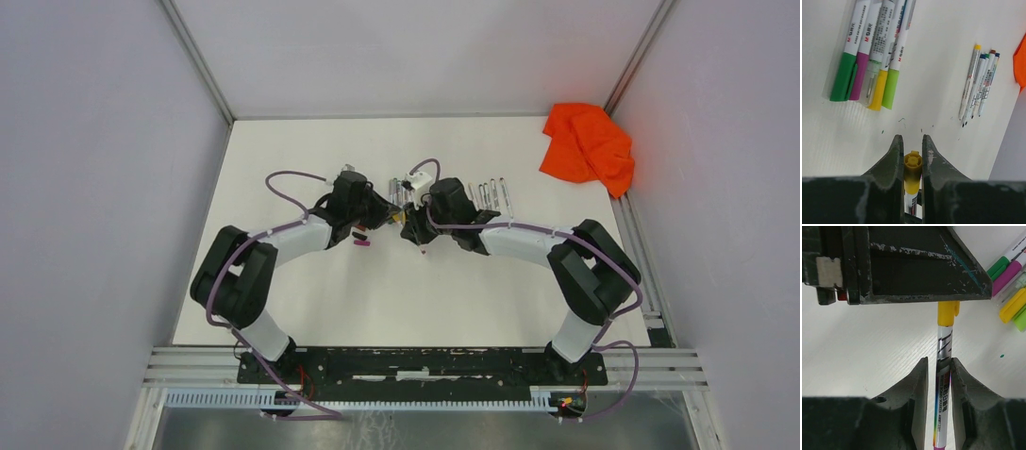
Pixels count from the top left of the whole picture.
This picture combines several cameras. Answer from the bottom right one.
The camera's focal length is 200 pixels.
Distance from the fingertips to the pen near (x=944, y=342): 2 centimeters.
